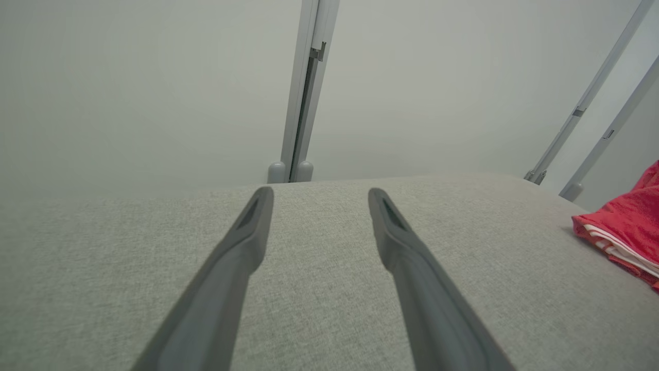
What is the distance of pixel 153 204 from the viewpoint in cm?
22.3

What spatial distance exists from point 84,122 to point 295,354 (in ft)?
1.616

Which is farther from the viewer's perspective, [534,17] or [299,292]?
[534,17]

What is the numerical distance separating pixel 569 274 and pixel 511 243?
0.181 feet

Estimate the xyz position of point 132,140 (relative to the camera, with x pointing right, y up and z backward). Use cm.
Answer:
(-34.5, 6.4, -43.4)

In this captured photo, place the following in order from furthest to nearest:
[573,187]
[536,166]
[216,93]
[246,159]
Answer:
[536,166], [573,187], [246,159], [216,93]

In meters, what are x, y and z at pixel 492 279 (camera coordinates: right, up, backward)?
(0.141, -0.087, -0.210)

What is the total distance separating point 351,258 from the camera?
202 millimetres

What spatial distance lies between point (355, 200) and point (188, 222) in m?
0.168

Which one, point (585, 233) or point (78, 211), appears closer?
point (78, 211)

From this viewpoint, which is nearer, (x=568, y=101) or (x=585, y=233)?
(x=585, y=233)

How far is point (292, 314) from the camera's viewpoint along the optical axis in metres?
0.152

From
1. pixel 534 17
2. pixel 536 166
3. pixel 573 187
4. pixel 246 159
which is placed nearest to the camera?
pixel 246 159

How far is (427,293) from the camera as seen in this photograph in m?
0.064

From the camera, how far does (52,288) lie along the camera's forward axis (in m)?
0.137

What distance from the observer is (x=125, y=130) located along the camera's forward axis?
1.386 ft

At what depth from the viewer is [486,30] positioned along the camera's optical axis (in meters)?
0.593

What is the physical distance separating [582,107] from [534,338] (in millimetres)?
1123

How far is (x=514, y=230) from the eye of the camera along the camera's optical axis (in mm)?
290

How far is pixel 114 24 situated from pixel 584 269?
665 millimetres

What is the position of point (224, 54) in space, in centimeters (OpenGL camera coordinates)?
(-17.5, 20.7, -42.2)

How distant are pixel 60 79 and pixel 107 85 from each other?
6.0 centimetres

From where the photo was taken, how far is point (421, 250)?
7.5cm
